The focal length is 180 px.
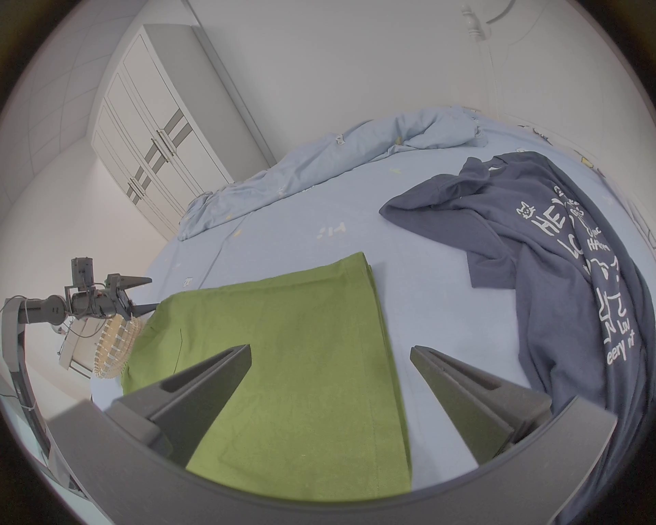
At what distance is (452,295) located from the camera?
151 millimetres

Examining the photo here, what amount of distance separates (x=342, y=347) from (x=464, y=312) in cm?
12.0

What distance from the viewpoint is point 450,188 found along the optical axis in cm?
19.2

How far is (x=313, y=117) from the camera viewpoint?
1113 millimetres

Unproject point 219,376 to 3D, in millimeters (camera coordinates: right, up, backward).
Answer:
(-47, -49, -60)

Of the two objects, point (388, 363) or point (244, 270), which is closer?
point (388, 363)

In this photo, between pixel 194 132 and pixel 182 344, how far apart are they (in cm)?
128.7

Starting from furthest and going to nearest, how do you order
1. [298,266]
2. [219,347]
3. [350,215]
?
[350,215], [298,266], [219,347]

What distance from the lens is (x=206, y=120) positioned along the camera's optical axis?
0.822 meters

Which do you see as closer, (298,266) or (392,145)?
(298,266)

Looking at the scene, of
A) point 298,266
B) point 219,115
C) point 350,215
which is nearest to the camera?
point 298,266

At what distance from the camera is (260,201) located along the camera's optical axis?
533mm

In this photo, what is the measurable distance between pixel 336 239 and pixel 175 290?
1.557ft

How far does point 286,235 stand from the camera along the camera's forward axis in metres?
0.342

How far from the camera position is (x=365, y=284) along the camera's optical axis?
189 millimetres

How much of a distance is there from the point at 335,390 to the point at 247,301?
16.7 centimetres

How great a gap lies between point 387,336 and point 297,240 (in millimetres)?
224

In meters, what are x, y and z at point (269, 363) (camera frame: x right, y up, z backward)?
(-0.061, -0.106, -0.165)

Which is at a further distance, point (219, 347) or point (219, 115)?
point (219, 115)

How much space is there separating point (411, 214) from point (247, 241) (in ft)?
1.162

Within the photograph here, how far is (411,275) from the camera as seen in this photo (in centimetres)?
18.4

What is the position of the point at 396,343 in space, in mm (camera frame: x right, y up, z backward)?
(63, -73, -145)

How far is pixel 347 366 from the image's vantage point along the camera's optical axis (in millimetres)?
141
